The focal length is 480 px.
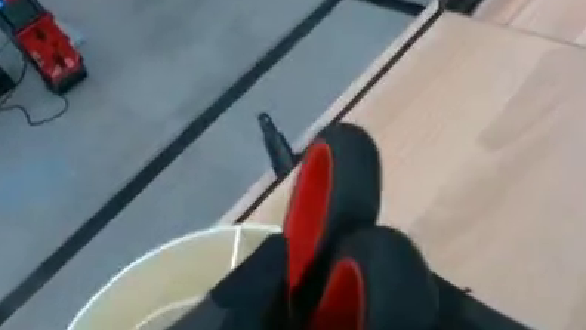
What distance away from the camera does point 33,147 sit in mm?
1863

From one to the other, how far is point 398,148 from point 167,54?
186.3 cm

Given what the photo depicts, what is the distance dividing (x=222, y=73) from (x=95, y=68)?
64.3 cm

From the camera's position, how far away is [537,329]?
0.844 feet

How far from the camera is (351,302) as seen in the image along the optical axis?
0.260 ft

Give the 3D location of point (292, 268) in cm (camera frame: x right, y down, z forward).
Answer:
(0.0, 2.1, 9.7)

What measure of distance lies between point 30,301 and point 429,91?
146.5cm

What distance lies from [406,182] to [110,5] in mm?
2447

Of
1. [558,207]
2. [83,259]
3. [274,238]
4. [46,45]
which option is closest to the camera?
[274,238]

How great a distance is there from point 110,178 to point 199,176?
0.336m

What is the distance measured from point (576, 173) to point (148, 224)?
136.7cm

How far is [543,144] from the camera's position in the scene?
0.333 meters

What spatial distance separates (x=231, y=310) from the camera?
6.8 centimetres

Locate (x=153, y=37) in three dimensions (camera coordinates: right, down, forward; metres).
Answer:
(-0.634, -0.575, 2.165)

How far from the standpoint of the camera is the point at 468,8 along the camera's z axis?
1.663 feet

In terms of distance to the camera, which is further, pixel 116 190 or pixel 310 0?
pixel 310 0

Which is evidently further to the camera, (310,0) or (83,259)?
(310,0)

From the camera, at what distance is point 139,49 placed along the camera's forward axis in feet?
6.983

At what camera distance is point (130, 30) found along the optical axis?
7.332 ft

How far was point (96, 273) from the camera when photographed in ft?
4.709

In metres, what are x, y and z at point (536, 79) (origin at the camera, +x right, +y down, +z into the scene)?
(0.187, -0.066, 0.372)

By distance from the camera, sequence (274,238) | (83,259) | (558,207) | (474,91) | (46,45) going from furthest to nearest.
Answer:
1. (46,45)
2. (83,259)
3. (474,91)
4. (558,207)
5. (274,238)

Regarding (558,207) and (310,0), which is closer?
(558,207)
